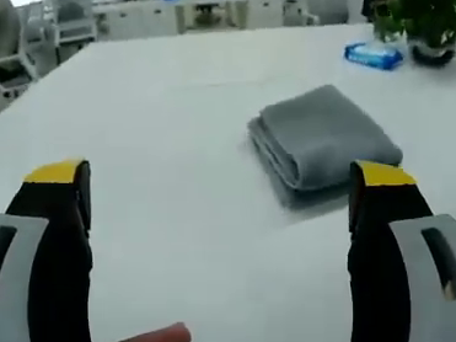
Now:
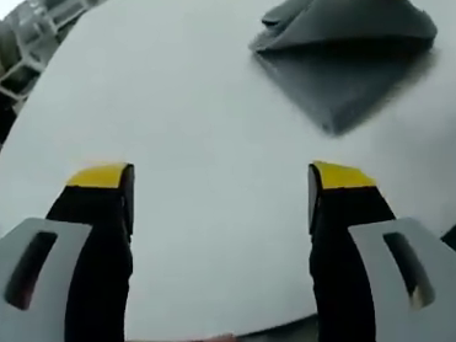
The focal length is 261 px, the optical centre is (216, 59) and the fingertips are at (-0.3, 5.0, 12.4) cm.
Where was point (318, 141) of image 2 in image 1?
[287, 223]
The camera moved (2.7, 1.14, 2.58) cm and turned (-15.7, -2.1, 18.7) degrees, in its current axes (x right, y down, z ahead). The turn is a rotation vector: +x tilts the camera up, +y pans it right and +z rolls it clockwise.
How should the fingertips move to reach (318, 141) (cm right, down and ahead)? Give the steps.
Same point in image 1: (287, 223)
Lens distortion: too large to triangulate
Estimated depth: about 22.2 cm
Right of the camera: about 9.4 cm
Down from the camera: about 7.7 cm
Offset = (right, down, depth) - fingertips = (9.4, 7.7, 22.2) - (-0.3, 5.0, 12.4) = (9.7, 2.7, 9.8) cm
Between the fingers? no
